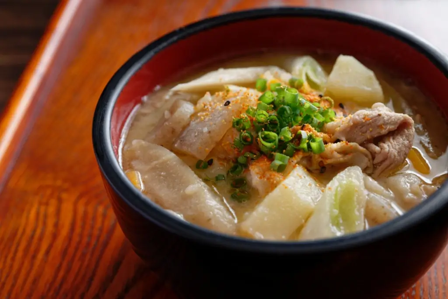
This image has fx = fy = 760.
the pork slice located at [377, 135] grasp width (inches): 0.9
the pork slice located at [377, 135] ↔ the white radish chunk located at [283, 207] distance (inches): 1.8
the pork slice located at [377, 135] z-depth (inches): 10.3
